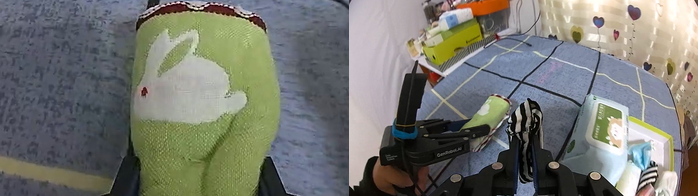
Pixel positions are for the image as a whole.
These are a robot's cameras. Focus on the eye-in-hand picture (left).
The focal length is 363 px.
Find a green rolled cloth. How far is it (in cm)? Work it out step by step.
Position in the image: (202, 134)
Opposite edges: (135, 154), (265, 158)
Span in the image = √((265 − 135)² + (158 − 154)²) = 130 px
Actual span ≈ 4.2 cm
Depth = focal length × actual span / span in the image = 363 × 4.2 / 130 = 11.7 cm
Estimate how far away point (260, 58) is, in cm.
13.3
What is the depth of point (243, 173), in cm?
10.5
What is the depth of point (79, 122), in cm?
15.3
